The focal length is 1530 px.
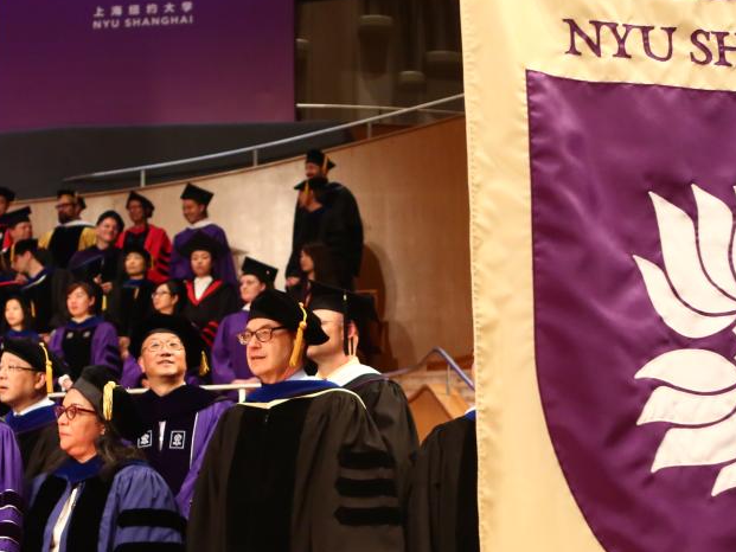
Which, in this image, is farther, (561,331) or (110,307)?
(110,307)

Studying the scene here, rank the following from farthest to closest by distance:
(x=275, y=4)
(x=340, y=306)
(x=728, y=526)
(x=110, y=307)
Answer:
1. (x=275, y=4)
2. (x=110, y=307)
3. (x=340, y=306)
4. (x=728, y=526)

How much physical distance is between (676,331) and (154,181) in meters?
11.0

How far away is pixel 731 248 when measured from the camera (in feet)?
8.26

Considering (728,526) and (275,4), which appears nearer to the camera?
(728,526)

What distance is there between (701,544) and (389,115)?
1013 cm

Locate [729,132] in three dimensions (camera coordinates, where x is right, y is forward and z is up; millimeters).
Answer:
(595, 2571, 236)

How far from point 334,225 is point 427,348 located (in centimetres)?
116

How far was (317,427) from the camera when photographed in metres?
4.47

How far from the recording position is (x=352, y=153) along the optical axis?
476 inches

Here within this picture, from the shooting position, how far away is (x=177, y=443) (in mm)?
6981

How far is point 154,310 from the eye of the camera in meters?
10.4

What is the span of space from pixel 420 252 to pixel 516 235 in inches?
360

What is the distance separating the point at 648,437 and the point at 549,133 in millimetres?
515

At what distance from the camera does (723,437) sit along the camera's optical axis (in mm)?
2434

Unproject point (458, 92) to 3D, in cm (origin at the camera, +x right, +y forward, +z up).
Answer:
(76, 1313, 154)

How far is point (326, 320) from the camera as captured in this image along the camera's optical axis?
16.1ft

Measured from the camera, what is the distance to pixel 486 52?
2516mm

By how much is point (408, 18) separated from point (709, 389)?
39.0ft

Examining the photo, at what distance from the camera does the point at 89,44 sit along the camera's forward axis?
13.2 m

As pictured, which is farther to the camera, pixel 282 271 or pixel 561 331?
pixel 282 271

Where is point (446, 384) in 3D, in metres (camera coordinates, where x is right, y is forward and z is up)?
(0.47, 9.23, -0.65)

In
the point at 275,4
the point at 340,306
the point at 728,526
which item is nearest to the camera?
the point at 728,526
